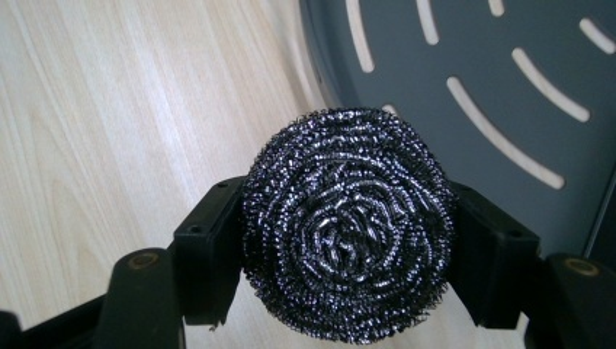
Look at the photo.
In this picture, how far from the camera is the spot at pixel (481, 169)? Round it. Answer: approx. 17 centimetres
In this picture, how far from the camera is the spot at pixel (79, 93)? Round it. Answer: approx. 19 centimetres
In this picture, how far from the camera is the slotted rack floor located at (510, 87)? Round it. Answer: approx. 18 centimetres
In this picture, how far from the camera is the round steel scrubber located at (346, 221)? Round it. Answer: approx. 6 centimetres
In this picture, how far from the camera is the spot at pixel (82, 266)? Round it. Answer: approx. 18 centimetres
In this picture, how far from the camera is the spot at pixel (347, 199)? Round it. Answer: approx. 6 centimetres
